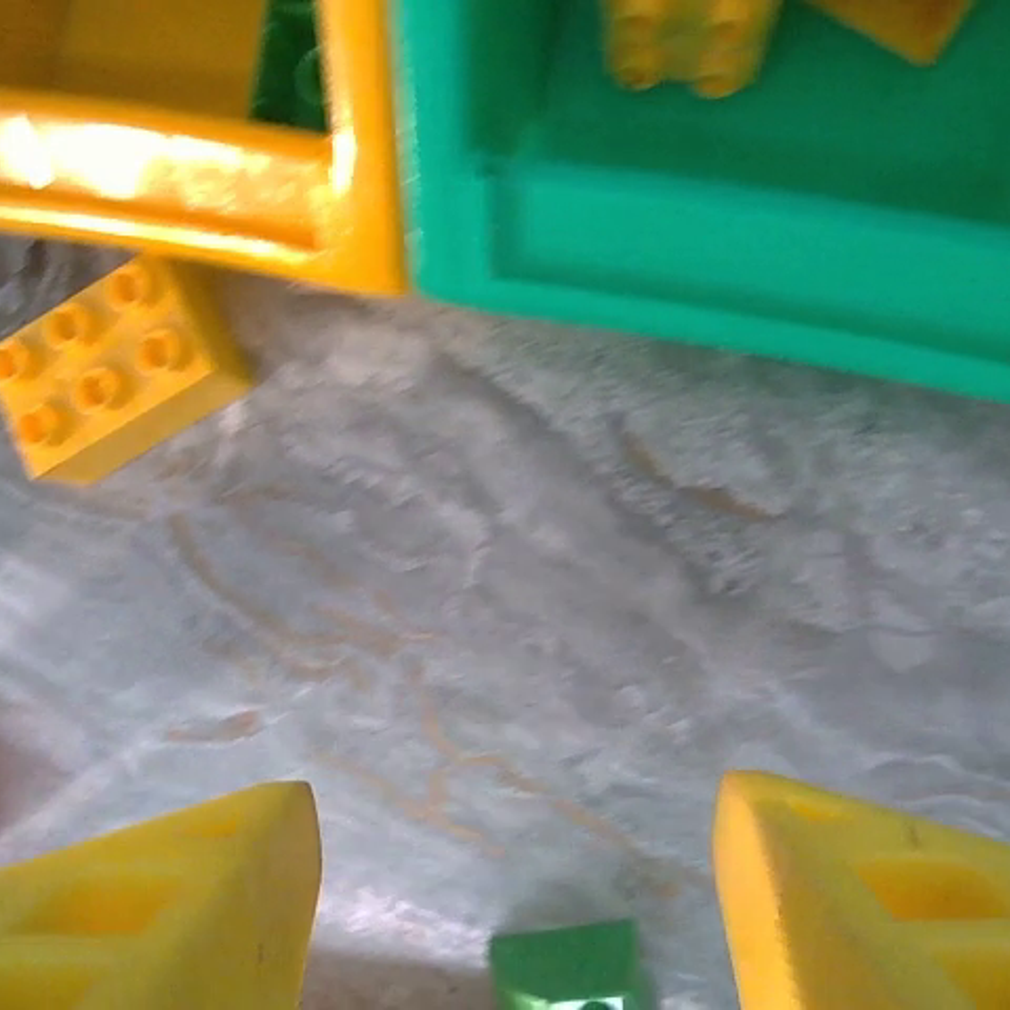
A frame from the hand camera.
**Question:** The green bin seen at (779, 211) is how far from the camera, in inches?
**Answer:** 5.0 in

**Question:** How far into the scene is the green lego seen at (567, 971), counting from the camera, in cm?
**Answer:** 15.9 cm

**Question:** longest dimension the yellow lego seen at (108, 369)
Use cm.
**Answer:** 5.2 cm

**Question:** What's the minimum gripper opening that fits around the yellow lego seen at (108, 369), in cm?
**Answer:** 3.6 cm

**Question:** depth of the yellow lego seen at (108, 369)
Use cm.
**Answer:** 17.3 cm

